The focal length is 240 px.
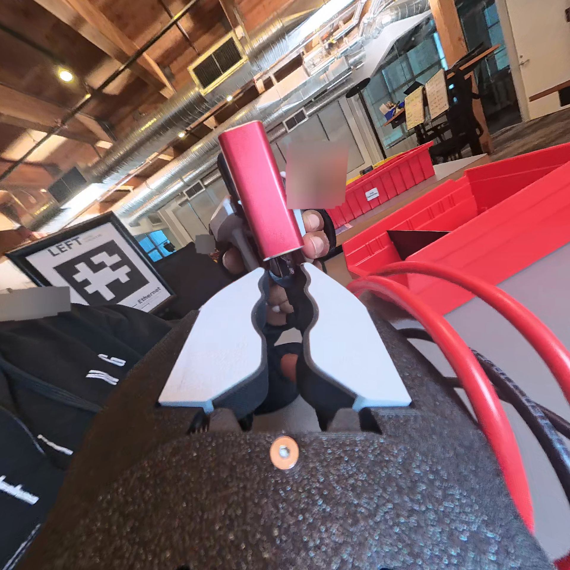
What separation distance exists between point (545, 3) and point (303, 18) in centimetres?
343.6

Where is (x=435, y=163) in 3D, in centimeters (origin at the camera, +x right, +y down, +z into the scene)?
(201.4, -163.2, 320.3)

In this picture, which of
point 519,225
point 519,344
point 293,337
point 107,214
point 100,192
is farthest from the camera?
point 100,192

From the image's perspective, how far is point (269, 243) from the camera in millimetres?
120

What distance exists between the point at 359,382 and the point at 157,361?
61mm

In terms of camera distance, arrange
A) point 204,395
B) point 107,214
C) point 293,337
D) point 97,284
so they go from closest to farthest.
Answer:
point 204,395, point 293,337, point 97,284, point 107,214

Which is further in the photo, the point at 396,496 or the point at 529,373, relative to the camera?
the point at 529,373

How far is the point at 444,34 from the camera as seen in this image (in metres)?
3.239

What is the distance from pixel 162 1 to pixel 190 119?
3.570 ft

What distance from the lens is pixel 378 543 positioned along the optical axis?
3.9cm

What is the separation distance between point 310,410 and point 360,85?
494.3 cm

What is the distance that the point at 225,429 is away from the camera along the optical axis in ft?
0.185

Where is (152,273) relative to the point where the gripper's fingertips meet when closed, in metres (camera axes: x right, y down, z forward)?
(-0.404, -0.026, 0.584)

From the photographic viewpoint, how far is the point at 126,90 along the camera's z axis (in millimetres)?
3350

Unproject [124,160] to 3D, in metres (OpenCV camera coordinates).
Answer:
(-2.351, -1.826, 3.497)

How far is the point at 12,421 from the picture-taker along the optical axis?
8.24 inches

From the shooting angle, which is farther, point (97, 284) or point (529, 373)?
point (97, 284)

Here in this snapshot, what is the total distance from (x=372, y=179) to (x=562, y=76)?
530.3cm

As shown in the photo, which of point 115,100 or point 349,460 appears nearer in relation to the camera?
point 349,460

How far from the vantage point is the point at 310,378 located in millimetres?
71

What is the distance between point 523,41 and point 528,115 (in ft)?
3.554

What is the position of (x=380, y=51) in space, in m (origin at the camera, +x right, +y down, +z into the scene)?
(1.835, -4.482, 4.596)

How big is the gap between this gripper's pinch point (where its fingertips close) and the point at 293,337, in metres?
0.345

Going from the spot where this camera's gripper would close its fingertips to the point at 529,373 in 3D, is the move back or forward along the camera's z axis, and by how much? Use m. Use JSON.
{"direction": "forward", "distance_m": 0.060}

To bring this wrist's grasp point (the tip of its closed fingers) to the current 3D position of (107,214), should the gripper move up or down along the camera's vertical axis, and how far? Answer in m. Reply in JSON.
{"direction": "up", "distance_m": 0.190}

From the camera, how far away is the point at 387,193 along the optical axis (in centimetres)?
82.1

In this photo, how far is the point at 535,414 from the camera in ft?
0.200
